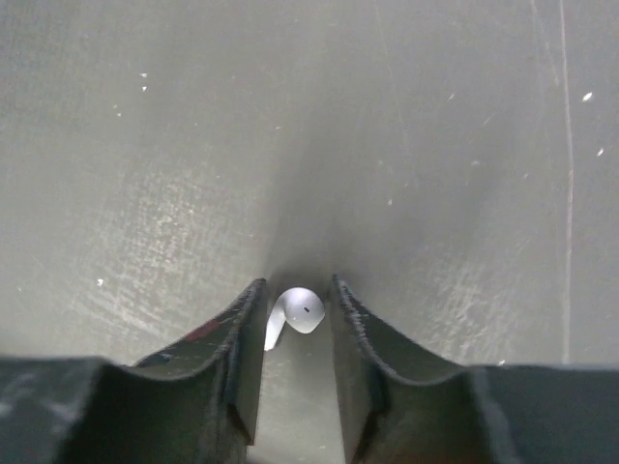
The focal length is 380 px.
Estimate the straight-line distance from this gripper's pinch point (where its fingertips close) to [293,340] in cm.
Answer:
2.4

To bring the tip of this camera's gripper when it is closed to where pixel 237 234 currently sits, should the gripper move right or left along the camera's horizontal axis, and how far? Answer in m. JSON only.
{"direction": "left", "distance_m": 0.025}

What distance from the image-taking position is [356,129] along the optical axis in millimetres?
146

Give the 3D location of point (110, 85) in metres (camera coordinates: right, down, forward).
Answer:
(-0.081, -0.061, 0.154)

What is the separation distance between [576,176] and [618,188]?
1.5 cm

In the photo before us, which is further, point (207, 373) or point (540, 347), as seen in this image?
point (540, 347)

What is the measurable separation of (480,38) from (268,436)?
17.9cm

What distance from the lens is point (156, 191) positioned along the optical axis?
0.156 metres

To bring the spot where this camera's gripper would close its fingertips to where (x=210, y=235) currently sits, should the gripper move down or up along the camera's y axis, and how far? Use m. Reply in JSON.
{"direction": "up", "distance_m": 0.020}

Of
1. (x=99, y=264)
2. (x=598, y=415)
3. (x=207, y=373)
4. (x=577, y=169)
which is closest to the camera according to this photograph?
(x=598, y=415)

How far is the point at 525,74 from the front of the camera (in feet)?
0.453

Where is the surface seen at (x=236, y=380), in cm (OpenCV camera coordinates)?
(-1.4, 2.7, 7.1)

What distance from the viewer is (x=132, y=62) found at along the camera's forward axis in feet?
0.499

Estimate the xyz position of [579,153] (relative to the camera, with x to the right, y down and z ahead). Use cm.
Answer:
(10.0, -3.0, 13.9)

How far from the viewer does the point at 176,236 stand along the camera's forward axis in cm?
15.7

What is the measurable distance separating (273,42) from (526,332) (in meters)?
0.150

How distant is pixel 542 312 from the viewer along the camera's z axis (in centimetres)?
14.5

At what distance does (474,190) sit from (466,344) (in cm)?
6.0

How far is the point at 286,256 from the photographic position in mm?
153

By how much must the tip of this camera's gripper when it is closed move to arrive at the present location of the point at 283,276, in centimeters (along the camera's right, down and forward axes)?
(-0.7, -0.3, 0.5)

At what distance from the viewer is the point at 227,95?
0.150 metres

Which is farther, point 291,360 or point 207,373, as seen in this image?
point 291,360

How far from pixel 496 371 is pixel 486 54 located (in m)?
0.140

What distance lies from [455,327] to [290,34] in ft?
0.429

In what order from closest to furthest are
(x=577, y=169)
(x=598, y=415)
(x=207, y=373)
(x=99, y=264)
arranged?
(x=598, y=415) → (x=207, y=373) → (x=577, y=169) → (x=99, y=264)

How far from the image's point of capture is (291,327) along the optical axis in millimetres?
155
